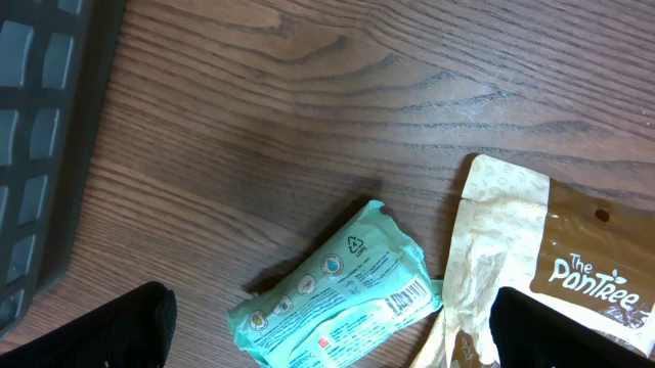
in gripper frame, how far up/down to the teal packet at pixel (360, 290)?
2.7 in down
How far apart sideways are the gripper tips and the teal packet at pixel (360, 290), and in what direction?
0.8 in right
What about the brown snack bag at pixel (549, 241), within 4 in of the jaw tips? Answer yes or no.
no
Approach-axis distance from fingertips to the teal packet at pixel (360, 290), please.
about 3.0 in
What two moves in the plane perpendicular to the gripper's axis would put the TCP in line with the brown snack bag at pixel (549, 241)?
4.6 in right, 1.2 in down
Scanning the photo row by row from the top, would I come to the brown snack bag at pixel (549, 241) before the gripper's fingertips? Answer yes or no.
yes
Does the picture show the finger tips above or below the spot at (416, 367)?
above
